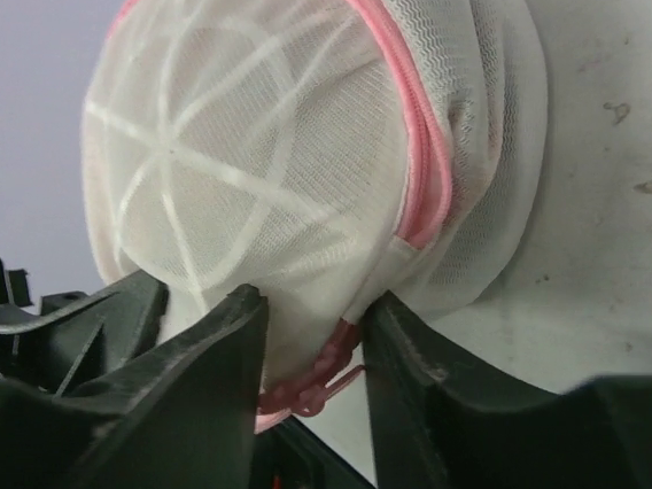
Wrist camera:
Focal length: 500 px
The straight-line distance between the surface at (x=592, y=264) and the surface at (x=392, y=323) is 7.9cm.
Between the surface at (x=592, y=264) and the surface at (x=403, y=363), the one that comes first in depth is the surface at (x=403, y=363).
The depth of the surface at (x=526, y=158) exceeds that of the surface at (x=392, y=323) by 4.1cm.
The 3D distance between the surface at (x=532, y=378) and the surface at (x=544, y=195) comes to 6.5cm.
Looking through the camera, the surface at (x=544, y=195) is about 16.4cm away.
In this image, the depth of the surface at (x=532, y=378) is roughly 17.7cm.
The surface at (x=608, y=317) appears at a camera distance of 14.7cm.
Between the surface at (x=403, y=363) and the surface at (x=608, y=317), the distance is 9.3cm.
